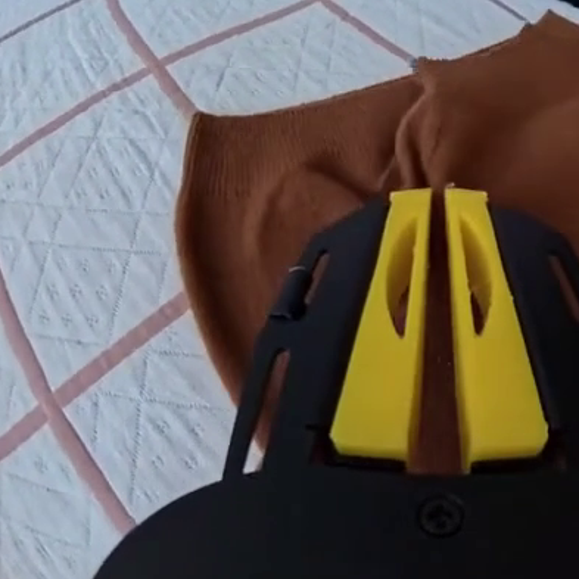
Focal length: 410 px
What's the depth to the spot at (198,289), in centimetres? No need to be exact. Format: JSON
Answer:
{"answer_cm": 25}
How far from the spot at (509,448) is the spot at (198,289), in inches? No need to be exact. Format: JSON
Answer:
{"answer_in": 8}
